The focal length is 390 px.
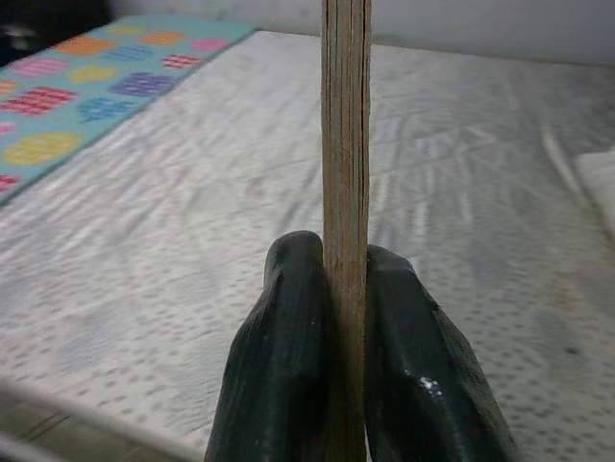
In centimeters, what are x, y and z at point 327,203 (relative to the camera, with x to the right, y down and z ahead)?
(0.3, -0.6, 8.0)

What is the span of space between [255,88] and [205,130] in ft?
0.840

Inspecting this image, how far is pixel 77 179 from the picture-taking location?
2.306 feet

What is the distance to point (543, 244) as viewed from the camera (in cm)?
61.0

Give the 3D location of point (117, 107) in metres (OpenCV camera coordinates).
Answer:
(-0.464, -0.297, 0.931)

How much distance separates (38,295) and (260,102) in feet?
2.130

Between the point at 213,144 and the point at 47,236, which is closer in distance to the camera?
the point at 47,236

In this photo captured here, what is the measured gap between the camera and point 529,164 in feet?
2.597

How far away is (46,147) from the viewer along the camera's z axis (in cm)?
78.5

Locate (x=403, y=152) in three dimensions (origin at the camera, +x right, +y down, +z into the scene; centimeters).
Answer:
(18.8, -16.1, 79.9)

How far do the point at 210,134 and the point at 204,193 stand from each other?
21.7cm

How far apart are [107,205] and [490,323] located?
1.999 feet

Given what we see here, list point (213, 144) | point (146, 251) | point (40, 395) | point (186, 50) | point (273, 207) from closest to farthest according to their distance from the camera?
point (40, 395), point (146, 251), point (273, 207), point (213, 144), point (186, 50)

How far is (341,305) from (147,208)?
632mm

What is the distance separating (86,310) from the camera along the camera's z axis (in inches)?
19.23

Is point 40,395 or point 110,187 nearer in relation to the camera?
point 40,395

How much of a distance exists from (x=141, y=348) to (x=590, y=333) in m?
0.550

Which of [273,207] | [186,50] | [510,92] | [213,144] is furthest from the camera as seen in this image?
[186,50]

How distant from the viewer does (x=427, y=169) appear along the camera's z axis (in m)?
0.756

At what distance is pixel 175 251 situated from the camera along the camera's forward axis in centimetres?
56.8

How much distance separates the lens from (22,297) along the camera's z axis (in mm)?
504

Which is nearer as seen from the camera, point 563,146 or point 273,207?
point 273,207

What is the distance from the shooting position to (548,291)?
21.21 inches
